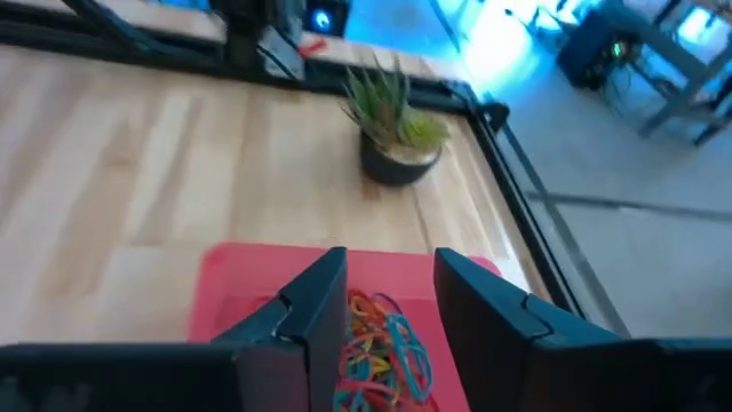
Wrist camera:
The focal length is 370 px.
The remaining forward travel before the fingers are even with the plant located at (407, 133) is 33.3 centimetres.
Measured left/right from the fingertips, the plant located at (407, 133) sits 3.8 centimetres right.
